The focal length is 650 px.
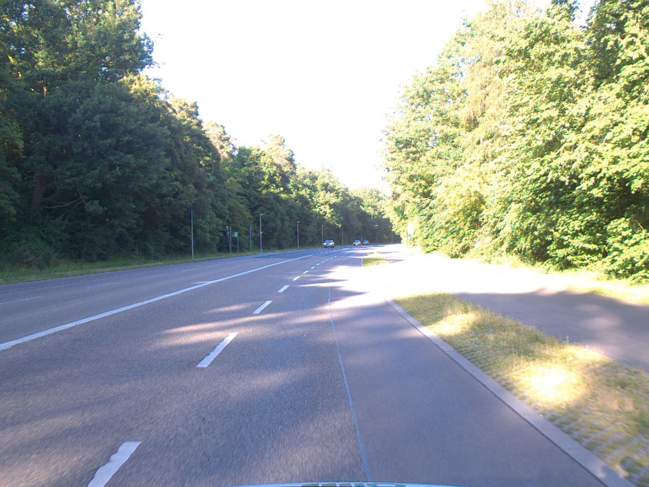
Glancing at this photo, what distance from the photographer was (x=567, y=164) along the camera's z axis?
23.3 metres

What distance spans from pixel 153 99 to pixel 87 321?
45828mm

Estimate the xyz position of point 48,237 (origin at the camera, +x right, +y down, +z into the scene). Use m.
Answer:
(-16.17, -0.32, 38.28)

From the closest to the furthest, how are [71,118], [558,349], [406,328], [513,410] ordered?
1. [513,410]
2. [558,349]
3. [406,328]
4. [71,118]

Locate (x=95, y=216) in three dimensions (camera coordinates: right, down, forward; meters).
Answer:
(-14.76, -1.63, 41.99)

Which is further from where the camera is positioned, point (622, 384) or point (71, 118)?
point (71, 118)

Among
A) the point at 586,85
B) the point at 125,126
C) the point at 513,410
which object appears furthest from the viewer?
the point at 125,126

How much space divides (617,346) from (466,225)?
114ft

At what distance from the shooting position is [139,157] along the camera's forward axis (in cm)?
3986

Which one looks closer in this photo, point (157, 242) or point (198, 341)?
point (198, 341)

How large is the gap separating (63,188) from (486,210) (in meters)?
24.1

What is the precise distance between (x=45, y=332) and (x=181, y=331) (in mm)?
2208

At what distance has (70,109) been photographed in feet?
114

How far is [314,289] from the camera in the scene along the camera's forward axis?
820 inches

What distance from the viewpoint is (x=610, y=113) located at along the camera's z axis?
69.2 feet

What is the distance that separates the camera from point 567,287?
67.0ft

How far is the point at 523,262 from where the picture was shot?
31.4 metres

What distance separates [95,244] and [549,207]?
1100 inches

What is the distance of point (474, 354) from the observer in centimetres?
908

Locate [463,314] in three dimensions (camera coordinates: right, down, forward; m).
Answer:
(2.85, 1.40, 13.51)

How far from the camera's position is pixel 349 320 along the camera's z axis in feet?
41.7

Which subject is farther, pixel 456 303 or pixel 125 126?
pixel 125 126

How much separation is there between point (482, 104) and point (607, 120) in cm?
3256
